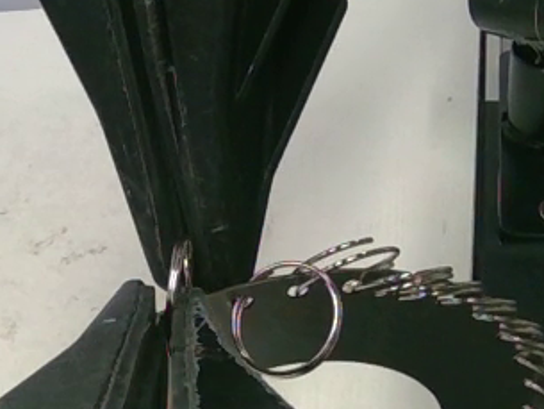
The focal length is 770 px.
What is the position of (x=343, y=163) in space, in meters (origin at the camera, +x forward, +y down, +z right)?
(0.518, -0.027, 0.046)

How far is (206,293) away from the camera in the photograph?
0.149 metres

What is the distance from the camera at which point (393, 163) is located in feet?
1.675

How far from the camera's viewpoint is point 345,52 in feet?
2.068

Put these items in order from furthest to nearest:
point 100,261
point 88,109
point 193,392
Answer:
point 88,109 → point 100,261 → point 193,392

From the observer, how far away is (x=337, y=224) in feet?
1.548

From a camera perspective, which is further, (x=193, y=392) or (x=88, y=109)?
(x=88, y=109)

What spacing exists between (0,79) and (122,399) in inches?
25.93

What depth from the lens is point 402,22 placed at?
656 mm

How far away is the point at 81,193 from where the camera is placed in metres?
0.534

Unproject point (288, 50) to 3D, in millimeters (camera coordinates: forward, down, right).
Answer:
(173, -34, 3)

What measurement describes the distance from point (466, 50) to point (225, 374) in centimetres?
55.0

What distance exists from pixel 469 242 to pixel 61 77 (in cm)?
39.9

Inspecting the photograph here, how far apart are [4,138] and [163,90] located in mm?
504

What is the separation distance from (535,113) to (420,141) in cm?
8.2

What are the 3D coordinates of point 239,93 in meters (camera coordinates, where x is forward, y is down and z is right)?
(0.148, -0.021, -0.006)

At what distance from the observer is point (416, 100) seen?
564mm

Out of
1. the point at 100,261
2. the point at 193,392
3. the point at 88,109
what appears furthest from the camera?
the point at 88,109

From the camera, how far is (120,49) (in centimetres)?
14.2

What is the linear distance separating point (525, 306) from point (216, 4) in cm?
31.2

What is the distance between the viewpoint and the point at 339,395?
14.74 inches
